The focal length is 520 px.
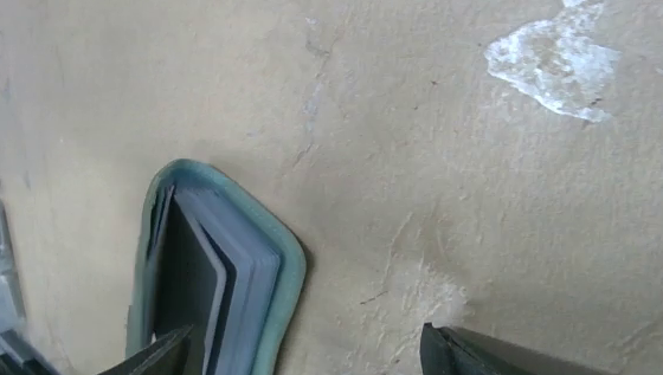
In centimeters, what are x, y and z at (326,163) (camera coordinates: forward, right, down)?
(17.9, -0.2, -0.8)

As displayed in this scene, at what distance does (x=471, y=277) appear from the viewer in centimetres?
14.7

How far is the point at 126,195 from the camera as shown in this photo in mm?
291

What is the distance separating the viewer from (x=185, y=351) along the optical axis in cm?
12.4

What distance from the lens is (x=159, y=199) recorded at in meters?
0.23

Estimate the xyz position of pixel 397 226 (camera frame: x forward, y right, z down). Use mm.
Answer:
(162, 21, 12)

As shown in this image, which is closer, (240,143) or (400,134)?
(400,134)

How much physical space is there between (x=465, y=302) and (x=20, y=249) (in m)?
0.45

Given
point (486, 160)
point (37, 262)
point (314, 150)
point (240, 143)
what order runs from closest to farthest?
1. point (486, 160)
2. point (314, 150)
3. point (240, 143)
4. point (37, 262)

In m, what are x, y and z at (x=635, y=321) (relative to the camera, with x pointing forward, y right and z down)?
(0.119, 0.071, 0.031)

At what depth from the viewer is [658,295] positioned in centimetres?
11.5

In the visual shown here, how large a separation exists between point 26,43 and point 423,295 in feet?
1.12

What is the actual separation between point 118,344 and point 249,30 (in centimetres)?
24.8

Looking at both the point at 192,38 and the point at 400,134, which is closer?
the point at 400,134

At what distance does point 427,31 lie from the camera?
0.474 feet

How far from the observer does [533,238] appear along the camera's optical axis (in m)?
0.13

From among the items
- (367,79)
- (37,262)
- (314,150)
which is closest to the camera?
(367,79)

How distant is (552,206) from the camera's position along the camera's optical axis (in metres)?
0.13

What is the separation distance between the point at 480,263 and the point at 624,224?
0.04 m

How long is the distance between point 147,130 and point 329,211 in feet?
0.42

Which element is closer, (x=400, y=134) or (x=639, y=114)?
(x=639, y=114)

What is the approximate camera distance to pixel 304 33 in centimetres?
17.6

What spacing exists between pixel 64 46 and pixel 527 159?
11.49 inches
